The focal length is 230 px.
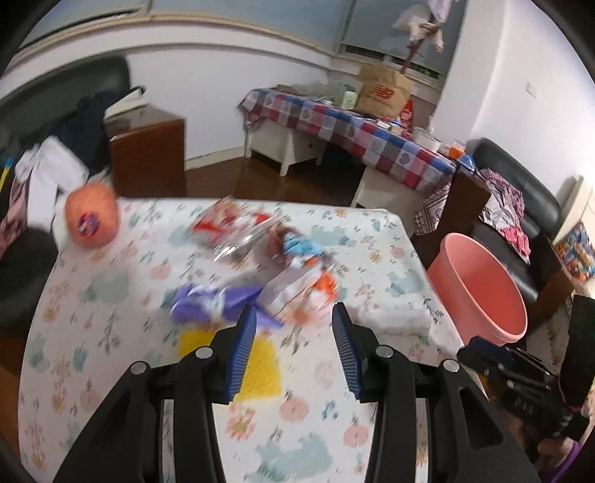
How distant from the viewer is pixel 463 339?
24.0 cm

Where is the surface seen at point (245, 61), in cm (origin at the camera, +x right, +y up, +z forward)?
(-31.2, 118.2, 102.6)

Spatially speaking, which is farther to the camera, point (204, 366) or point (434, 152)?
point (434, 152)

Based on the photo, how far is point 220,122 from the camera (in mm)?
1246

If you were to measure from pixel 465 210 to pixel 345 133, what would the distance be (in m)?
0.685

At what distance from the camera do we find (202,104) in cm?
106.0

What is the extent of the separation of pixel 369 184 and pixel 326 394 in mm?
1142

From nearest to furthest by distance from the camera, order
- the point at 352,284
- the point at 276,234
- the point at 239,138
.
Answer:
the point at 276,234 < the point at 352,284 < the point at 239,138

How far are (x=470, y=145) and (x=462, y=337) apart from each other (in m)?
1.525

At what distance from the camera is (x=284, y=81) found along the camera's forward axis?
1.355 metres

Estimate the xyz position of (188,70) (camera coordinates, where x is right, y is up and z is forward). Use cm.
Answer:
(-57.3, 97.0, 82.8)

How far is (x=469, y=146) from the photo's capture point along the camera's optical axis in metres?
1.095

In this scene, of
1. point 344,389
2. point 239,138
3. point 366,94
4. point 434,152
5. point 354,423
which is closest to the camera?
point 354,423

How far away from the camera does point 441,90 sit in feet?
3.489

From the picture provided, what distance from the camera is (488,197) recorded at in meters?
0.686

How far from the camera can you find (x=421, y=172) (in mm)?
890

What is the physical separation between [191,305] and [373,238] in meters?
0.264

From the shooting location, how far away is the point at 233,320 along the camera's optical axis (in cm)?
18.2

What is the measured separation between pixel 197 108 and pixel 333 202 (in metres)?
1.004

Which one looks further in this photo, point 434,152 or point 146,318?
point 434,152

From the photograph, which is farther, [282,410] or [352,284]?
[352,284]

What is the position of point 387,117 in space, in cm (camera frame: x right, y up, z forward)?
(54.0, 79.8, 111.3)

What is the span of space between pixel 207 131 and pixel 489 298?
155.2cm
